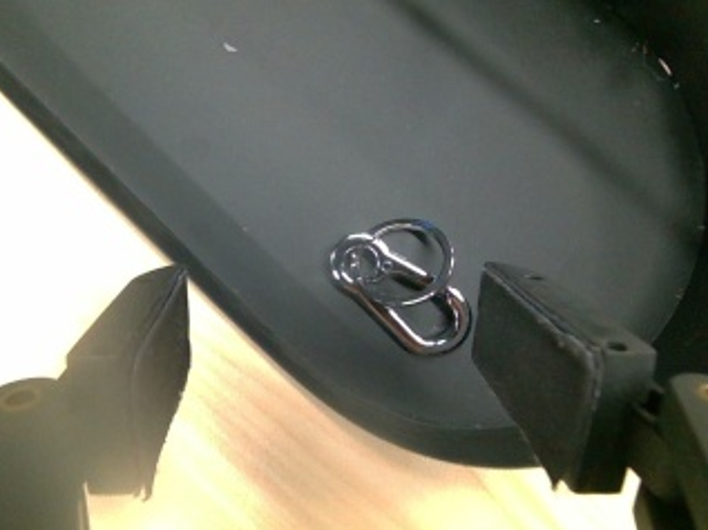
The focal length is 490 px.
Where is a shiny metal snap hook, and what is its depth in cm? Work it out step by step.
Position in the image: (378, 276)
Endpoints: (376, 318), (447, 240)
Apparent span = √((447 − 376)² + (318 − 240)²) = 105 px
Real span ≈ 3.3 cm
Distance = focal length × real span / apparent span = 490 × 3.3 / 105 = 15.4 cm
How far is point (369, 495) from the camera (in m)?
0.154
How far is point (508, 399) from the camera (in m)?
0.090
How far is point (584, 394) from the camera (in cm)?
6.8
